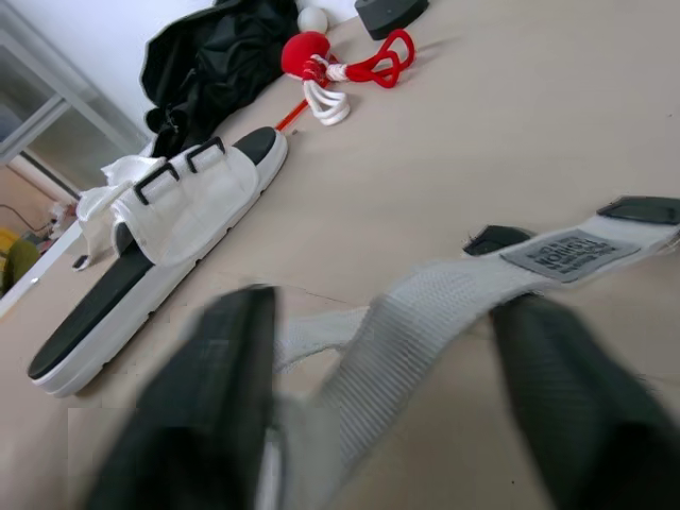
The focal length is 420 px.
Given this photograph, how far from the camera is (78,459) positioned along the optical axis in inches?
9.54

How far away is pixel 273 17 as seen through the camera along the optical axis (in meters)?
0.542

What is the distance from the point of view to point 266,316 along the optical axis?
8.3cm

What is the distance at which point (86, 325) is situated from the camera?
0.918 feet

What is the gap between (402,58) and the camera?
357 millimetres

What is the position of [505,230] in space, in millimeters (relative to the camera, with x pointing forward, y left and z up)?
(171, -69, 10)

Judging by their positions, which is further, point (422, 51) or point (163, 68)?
point (163, 68)

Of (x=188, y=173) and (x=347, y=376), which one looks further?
(x=188, y=173)

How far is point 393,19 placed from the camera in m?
0.402

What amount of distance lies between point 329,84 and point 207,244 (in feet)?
0.690

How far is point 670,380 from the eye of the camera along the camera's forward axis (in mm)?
110

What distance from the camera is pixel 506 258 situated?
0.118m

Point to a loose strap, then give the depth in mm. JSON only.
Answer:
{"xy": [457, 287], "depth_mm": 94}

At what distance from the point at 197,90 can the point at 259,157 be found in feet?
0.843

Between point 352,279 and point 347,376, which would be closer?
point 347,376

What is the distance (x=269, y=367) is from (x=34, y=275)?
70.3cm

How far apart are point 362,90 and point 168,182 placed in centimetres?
18.8

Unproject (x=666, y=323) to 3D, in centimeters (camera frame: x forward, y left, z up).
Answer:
(12.2, -9.8, -2.1)
